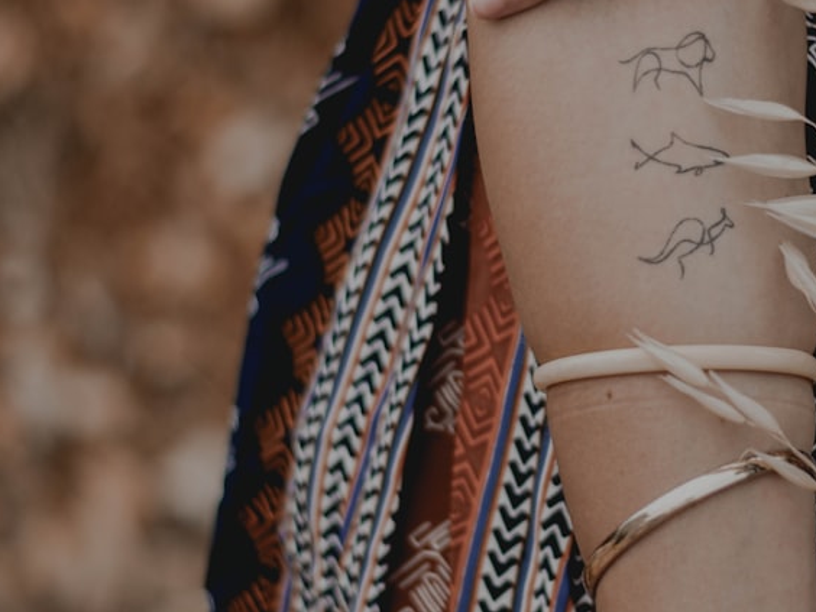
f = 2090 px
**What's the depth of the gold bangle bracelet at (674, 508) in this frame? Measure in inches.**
19 in

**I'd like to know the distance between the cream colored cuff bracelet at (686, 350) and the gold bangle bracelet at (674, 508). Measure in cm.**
4 cm

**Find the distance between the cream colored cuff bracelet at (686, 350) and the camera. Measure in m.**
0.49 m

